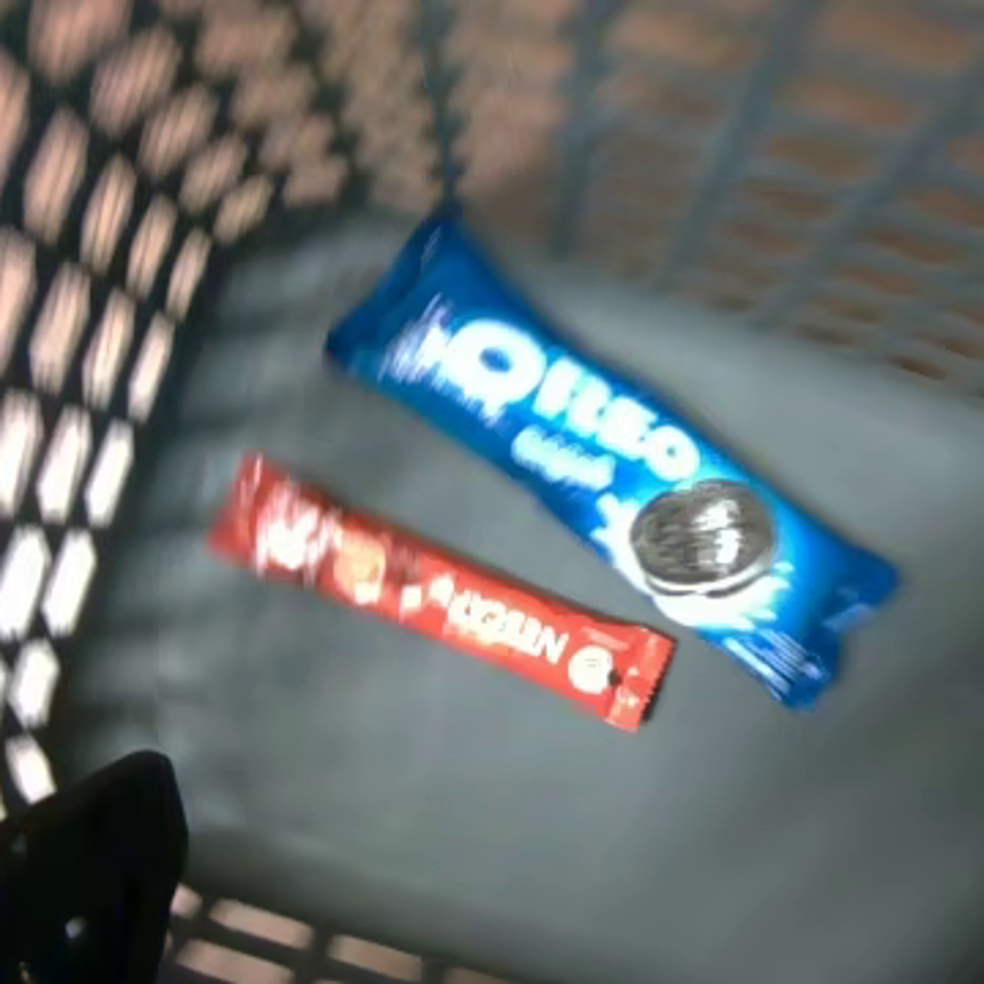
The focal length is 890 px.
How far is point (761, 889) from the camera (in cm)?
30.3
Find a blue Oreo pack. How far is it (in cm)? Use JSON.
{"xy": [725, 556], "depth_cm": 29.1}
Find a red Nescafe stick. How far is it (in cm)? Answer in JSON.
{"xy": [288, 534], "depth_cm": 29.1}
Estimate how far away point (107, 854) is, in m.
0.083
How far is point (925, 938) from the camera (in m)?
0.306
